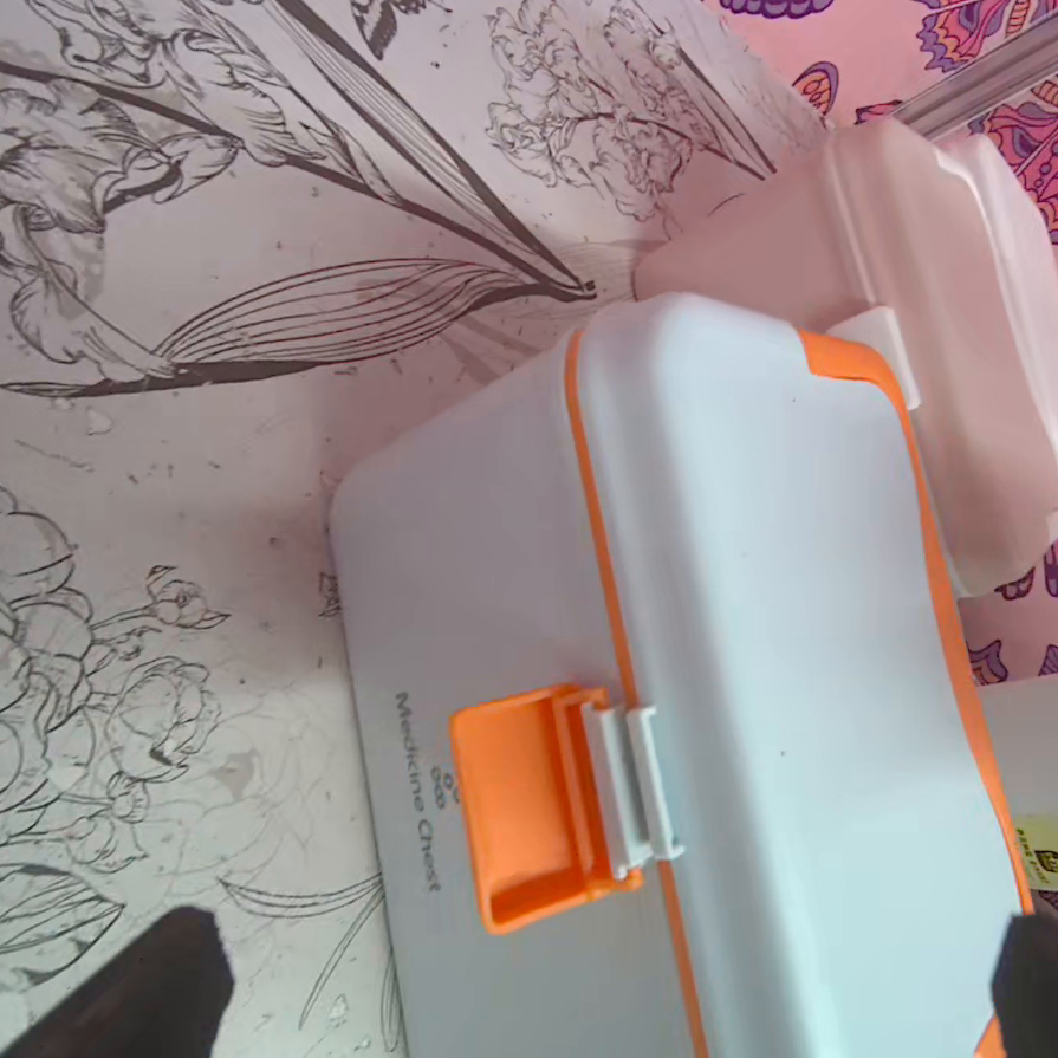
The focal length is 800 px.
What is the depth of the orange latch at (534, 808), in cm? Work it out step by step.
Real span ≈ 3.0 cm
Edges: (464, 823), (599, 796)
Span in the image = sqrt((599 - 464)^2 + (823 - 796)^2) = 138 px
Distance = focal length * real span / span in the image = 800 * 3.0 / 138 = 17.4 cm
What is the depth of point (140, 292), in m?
0.247
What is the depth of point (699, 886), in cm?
17.1
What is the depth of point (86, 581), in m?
0.219
